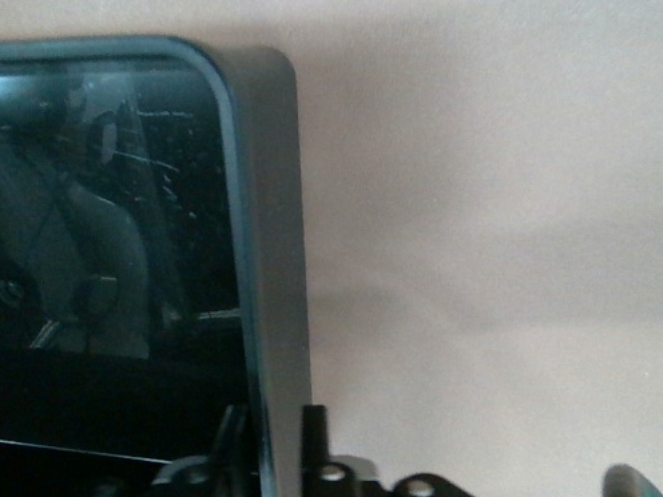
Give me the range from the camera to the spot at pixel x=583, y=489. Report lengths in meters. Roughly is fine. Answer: around 0.26 m
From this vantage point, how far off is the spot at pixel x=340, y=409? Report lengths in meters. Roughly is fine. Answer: around 0.26 m
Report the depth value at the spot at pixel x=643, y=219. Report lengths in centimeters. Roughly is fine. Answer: around 20 cm
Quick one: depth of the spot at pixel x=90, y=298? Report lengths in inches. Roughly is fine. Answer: around 9 in
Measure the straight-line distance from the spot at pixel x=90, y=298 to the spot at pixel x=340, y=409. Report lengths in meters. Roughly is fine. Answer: around 0.13 m
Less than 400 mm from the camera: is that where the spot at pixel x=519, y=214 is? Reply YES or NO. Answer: YES
